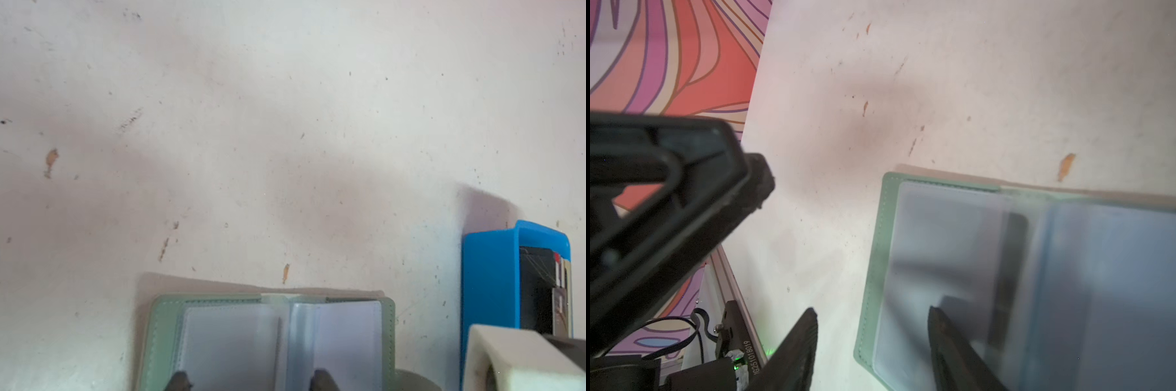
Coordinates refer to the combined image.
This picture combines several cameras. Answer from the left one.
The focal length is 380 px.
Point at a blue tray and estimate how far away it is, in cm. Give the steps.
Pixel: (490, 293)
Opposite edges: (461, 301), (570, 298)
Size in the image = √((570 − 461)² + (301 − 298)²) = 109 px
Physical size ≈ 7.9 cm
Depth = focal length × physical size / size in the image = 380 × 7.9 / 109 = 27.5 cm
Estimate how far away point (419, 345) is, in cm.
25.6
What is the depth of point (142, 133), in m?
0.17
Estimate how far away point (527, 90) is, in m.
0.39
